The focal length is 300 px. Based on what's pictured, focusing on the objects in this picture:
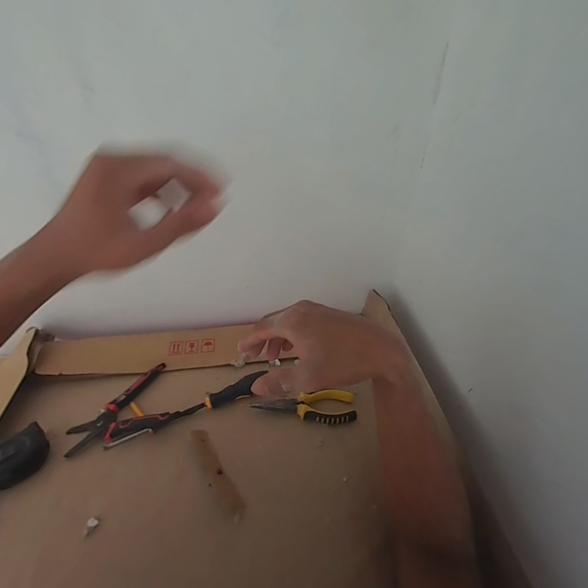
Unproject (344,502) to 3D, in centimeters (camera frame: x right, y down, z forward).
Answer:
(6.2, 25.9, 37.4)

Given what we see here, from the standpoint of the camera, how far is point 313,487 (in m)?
0.393

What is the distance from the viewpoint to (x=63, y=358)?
54.1 cm

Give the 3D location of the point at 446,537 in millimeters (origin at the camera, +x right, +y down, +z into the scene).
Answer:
(148, 236, 293)

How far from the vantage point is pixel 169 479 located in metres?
0.392

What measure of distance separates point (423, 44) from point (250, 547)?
646 mm

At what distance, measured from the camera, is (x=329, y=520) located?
359mm

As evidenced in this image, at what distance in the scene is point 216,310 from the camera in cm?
61.4

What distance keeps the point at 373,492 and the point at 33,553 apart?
39.3cm

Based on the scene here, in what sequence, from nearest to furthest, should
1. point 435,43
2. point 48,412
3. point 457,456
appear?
point 457,456 → point 435,43 → point 48,412

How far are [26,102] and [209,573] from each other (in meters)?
0.612

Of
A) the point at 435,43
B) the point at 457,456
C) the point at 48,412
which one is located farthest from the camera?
the point at 48,412

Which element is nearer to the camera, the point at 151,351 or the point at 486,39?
the point at 486,39

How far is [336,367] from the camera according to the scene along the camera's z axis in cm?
24.1

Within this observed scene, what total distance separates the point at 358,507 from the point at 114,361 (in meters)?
0.465

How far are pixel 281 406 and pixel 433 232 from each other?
0.364 m

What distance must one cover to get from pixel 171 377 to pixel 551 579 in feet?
1.777

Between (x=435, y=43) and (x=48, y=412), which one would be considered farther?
(x=48, y=412)

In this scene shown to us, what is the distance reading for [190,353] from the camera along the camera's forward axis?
0.557 m

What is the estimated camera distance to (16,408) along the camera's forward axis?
18.12 inches

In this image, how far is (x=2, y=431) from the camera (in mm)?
432

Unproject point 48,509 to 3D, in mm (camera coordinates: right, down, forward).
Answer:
(-303, 266, 372)

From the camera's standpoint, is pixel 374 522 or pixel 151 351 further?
pixel 151 351
